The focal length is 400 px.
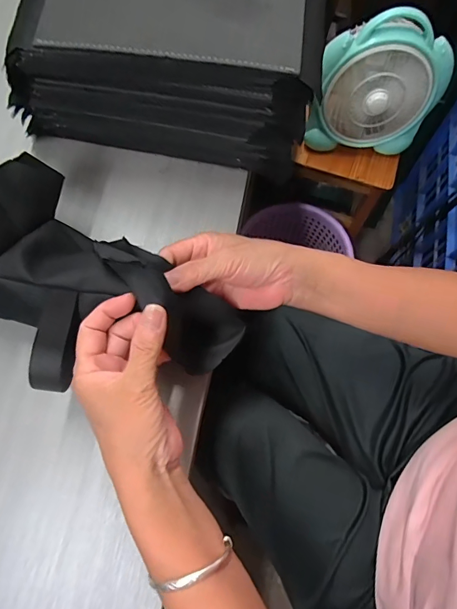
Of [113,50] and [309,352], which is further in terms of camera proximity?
[309,352]

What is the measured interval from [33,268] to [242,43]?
0.833ft

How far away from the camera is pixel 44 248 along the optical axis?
0.351 metres

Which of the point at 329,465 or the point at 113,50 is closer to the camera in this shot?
the point at 113,50

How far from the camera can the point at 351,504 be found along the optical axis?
0.418 metres

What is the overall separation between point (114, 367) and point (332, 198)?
1.015m

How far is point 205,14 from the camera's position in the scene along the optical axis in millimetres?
355

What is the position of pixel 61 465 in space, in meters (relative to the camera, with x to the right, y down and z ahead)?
(-0.152, 0.147, 0.360)

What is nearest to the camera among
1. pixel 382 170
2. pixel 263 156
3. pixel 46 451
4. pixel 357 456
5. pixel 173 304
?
pixel 173 304

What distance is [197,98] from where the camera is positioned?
0.368 metres

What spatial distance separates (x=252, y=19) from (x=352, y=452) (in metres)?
0.470

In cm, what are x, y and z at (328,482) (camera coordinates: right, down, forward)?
(10.8, 19.2, 43.1)

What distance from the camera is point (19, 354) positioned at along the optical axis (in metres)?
0.397

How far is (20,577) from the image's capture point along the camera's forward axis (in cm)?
32.8

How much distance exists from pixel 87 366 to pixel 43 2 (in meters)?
0.310

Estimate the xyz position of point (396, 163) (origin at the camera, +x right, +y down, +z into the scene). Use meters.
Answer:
(0.343, -0.287, 0.846)

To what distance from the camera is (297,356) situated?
522 millimetres

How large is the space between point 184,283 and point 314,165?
616 mm

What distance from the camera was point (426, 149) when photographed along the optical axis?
1057 mm

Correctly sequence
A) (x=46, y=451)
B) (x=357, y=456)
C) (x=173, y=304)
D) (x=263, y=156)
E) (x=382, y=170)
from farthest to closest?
(x=382, y=170), (x=357, y=456), (x=263, y=156), (x=46, y=451), (x=173, y=304)

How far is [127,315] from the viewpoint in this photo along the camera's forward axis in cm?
32.0

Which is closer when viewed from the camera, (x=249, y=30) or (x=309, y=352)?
(x=249, y=30)

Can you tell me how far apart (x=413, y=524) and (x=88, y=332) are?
33.6 centimetres
